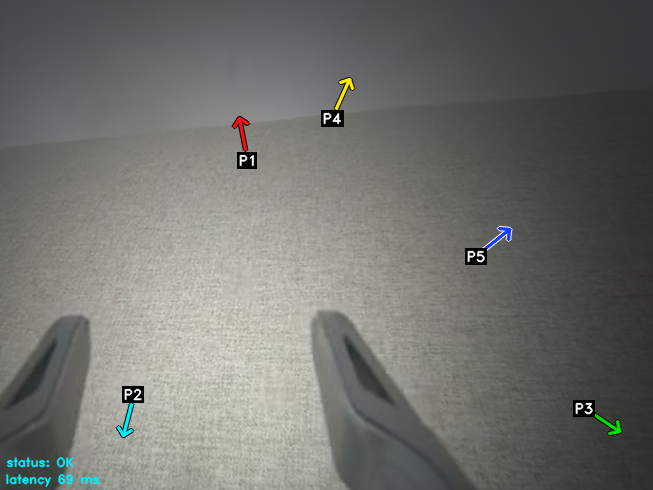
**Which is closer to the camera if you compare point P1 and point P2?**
point P2

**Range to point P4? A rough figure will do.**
59 cm

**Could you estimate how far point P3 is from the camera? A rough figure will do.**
18 cm

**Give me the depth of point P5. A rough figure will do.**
27 cm

